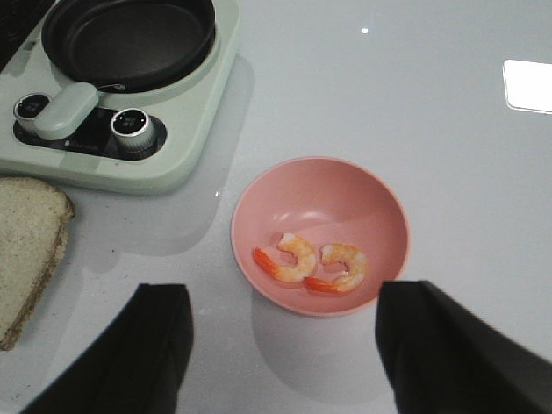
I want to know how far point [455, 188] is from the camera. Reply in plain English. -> About 415 millimeters.
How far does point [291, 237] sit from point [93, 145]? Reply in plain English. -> My estimate is 185 millimeters.
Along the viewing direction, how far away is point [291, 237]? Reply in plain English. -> Around 371 millimeters.
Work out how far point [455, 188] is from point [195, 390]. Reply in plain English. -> About 291 millimeters, straight-line.
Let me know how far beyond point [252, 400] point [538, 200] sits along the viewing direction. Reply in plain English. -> My estimate is 85 millimeters.
